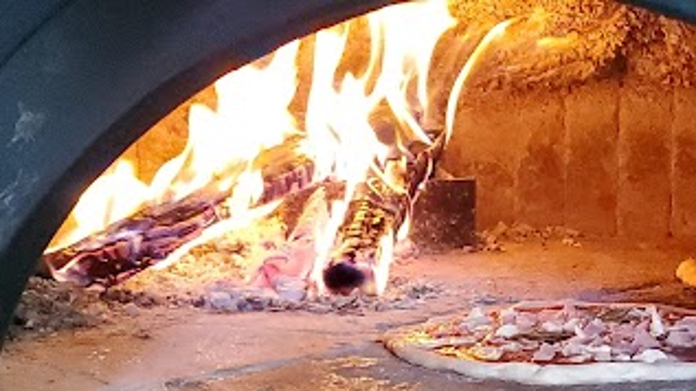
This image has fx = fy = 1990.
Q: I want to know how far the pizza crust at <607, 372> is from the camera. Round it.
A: About 1.4 m
